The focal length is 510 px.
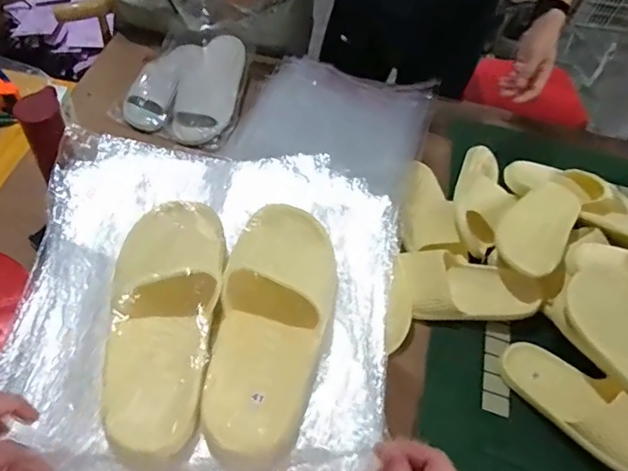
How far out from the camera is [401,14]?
1.305 m

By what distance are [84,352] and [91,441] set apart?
85 millimetres

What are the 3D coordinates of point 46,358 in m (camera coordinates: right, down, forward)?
(-0.252, 0.116, 0.449)

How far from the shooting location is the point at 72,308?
0.479 metres

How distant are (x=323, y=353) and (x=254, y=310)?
0.264 ft

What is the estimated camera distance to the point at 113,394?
0.422 meters

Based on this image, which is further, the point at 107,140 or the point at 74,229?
the point at 107,140

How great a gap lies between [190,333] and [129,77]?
2.849 ft

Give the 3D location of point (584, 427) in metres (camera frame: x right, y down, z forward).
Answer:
(0.357, 0.258, 0.750)

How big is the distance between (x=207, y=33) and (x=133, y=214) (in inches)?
26.10

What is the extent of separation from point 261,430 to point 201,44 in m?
0.882

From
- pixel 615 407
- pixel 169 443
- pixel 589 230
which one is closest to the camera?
pixel 169 443

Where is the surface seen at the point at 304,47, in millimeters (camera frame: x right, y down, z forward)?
(-33, -545, 1474)

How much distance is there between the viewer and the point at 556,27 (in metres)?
1.001

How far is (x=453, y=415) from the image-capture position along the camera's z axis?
0.789 meters

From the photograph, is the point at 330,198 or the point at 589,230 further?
the point at 589,230

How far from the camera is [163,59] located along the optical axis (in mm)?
1072

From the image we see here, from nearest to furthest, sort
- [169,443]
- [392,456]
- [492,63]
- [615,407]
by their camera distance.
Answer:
[392,456], [169,443], [615,407], [492,63]

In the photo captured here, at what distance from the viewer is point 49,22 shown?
4.506ft

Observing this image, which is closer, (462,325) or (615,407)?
(615,407)

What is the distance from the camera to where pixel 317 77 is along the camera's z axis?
106.2 cm

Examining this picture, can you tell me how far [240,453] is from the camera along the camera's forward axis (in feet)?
1.400

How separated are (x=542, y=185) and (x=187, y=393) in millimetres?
819
